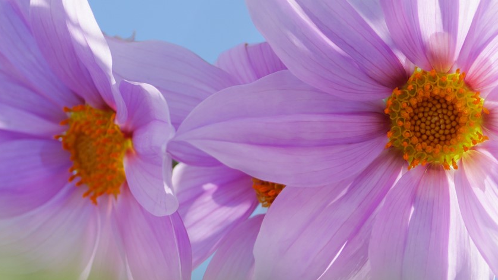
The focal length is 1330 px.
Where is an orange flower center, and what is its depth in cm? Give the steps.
Position in the image: (435, 119)
Endpoints: (391, 147), (476, 92)
Apparent span = sqrt((476 - 391)^2 + (147 - 92)^2) = 101 px
Actual span ≈ 3.3 cm
Depth = focal length * actual span / apparent span = 1330 * 3.3 / 101 = 43.5 cm
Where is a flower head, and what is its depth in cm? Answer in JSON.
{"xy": [435, 119], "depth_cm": 43.2}
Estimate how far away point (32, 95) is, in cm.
46.5
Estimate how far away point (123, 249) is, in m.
0.420
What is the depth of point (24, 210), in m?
0.447
